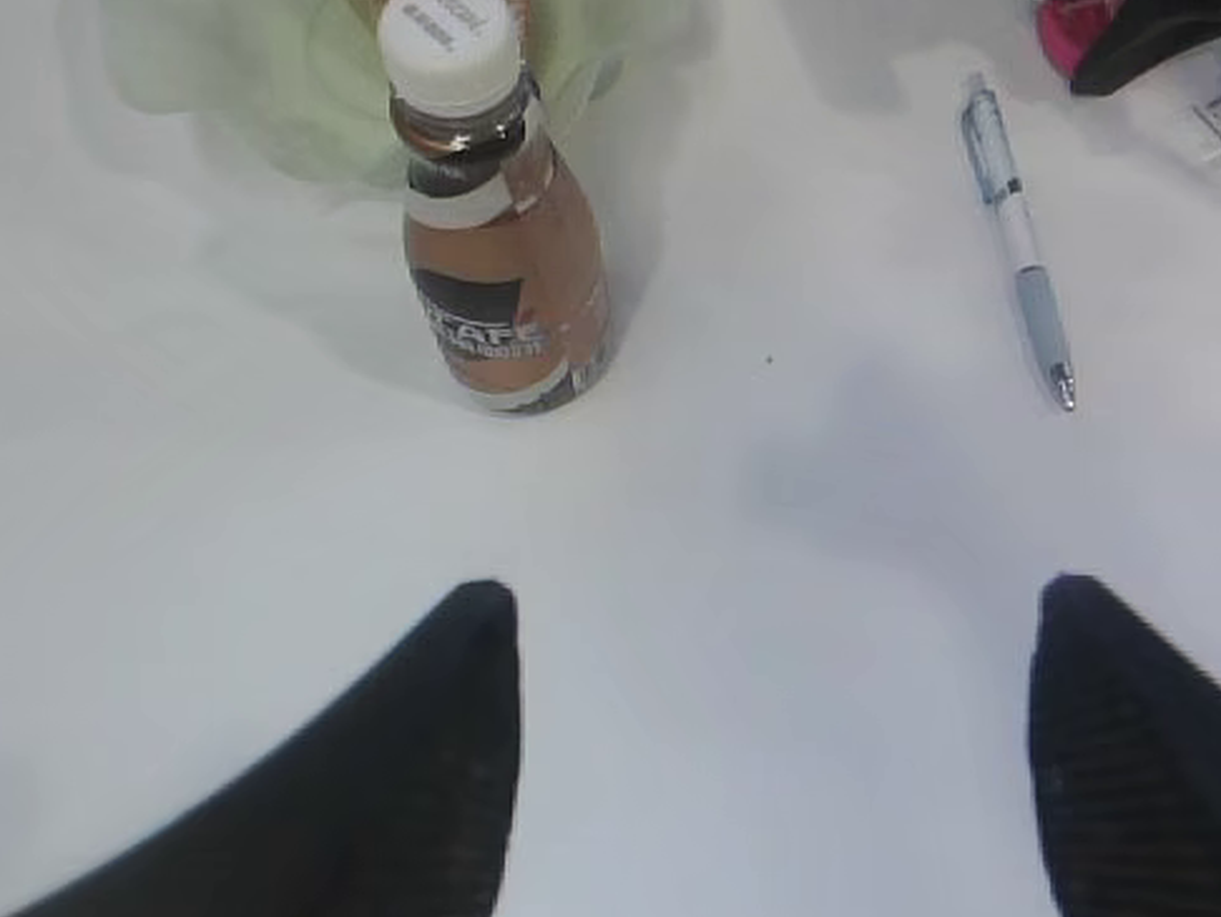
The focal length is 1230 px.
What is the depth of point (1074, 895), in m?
0.107
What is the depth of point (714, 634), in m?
0.390
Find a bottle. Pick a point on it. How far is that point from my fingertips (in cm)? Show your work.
Where the fingertips would meet: pixel (777, 665), depth: about 12.0 cm
Bottle: pixel (503, 242), depth: about 33.9 cm
Ahead = object depth - fingertip depth = 33.9 - 12.0 = 21.9 cm
Right of the fingertips: about -7.1 cm
Down from the fingertips: about -5.8 cm
Total distance = sqrt(ahead^2 + right^2 + down^2) = sqrt(21.9^2 + (-7.1)^2 + (-5.8)^2) = 23.7 cm
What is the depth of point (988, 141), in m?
0.475
